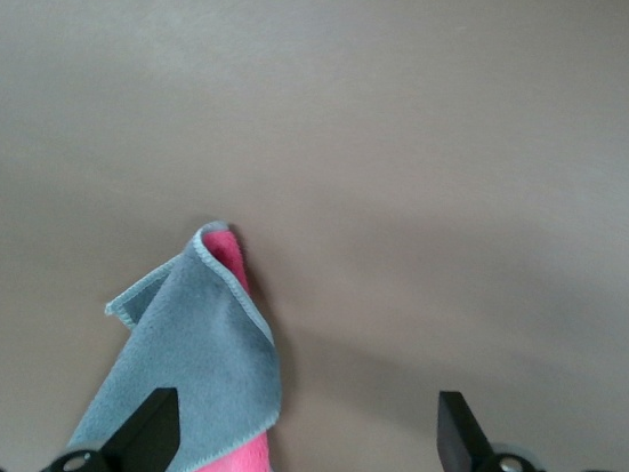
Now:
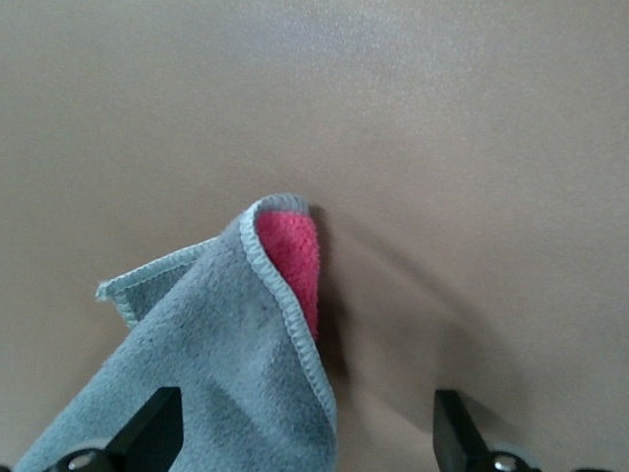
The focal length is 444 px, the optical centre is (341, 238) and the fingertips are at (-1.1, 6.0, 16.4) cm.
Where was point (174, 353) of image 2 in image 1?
[167, 331]
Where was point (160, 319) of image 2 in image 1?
[155, 312]
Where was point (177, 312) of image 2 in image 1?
[166, 303]
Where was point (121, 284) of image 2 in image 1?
[119, 301]
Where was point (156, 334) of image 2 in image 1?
[154, 322]
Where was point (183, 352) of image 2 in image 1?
[173, 329]
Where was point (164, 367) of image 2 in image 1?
[163, 342]
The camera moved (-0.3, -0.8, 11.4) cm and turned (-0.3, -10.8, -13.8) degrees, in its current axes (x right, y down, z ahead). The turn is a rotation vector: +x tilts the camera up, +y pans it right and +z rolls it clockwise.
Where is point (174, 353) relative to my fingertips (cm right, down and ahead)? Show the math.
Match in image 1: (167, 331)
Lens distortion: small
Corrected for the turn = (167, 331) rotated by (0.3, 10.8, 13.8) degrees = (242, 291)
Disparity in x = 242 - 174 = 68 px
Pixels from centre = 242 - 341 = -99 px
Depth = (focal length * move right - pixels from centre * move ahead) / disparity = (444 * (-0.3) - (-99) * 11.4) / 68 = (-133.2 - (-1128.6)) / 68 = 995.4 / 68 = 14.6 cm
Right of the camera = (x - centre x) * depth / focal length = (174 - 341) * 14.6 / 444 = -5.5 cm
Down from the camera = (y - centre y) * depth / focal length = (353 - 238) * 14.6 / 444 = 3.8 cm
From the fingertips = (right, down, depth) - fingertips = (-5.5, 3.8, 14.6) - (-1.1, 6.0, 16.4) = (-4.4, -2.2, -1.8) cm
Is that point where the fingertips would close? no
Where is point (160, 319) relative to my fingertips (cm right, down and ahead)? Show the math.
Match in image 1: (155, 312)
Lens distortion: small
Corrected for the turn = (155, 312) rotated by (0.3, 10.8, 13.8) degrees = (236, 271)
Disparity in x = 236 - 160 = 76 px
Pixels from centre = 236 - 341 = -105 px
Depth = (focal length * move right - pixels from centre * move ahead) / disparity = (444 * (-0.3) - (-105) * 11.4) / 76 = (-133.2 - (-1197)) / 76 = 1063.8 / 76 = 14.0 cm
Right of the camera = (x - centre x) * depth / focal length = (160 - 341) * 14.0 / 444 = -5.7 cm
Down from the camera = (y - centre y) * depth / focal length = (319 - 238) * 14.0 / 444 = 2.6 cm
From the fingertips = (right, down, depth) - fingertips = (-5.7, 2.6, 14.0) - (-1.1, 6.0, 16.4) = (-4.6, -3.4, -2.4) cm
Is that point where the fingertips would close? no
